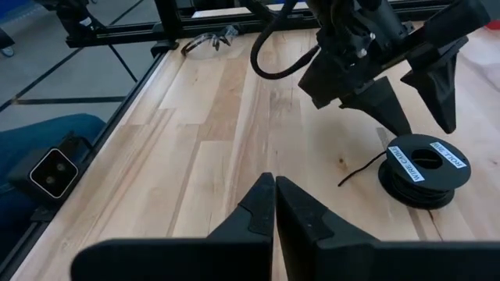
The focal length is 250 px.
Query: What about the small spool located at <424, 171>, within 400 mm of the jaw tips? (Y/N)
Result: Y
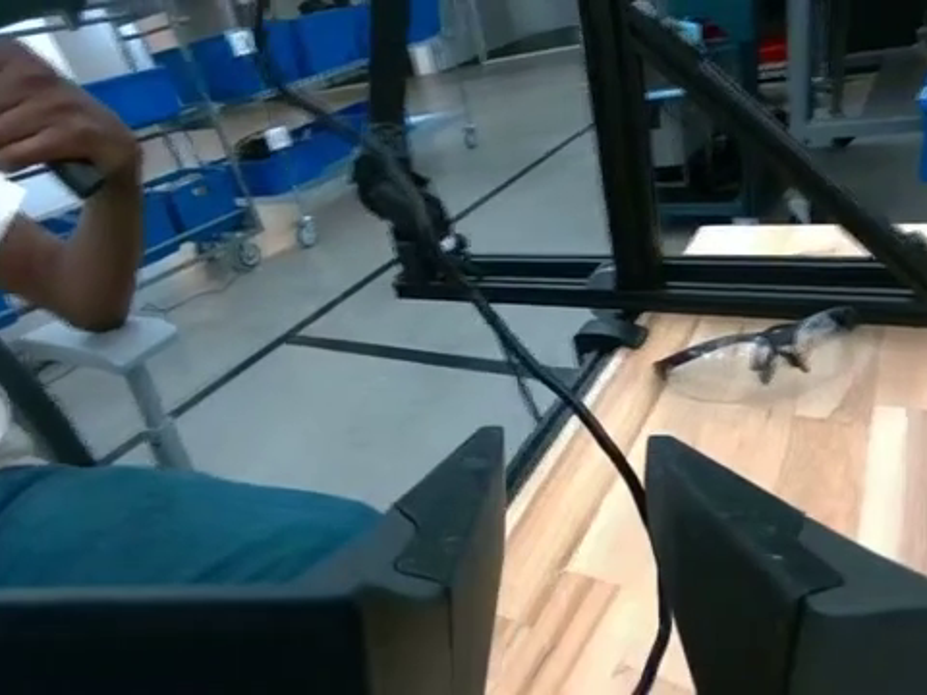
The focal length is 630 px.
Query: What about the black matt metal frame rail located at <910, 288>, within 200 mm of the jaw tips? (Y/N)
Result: N
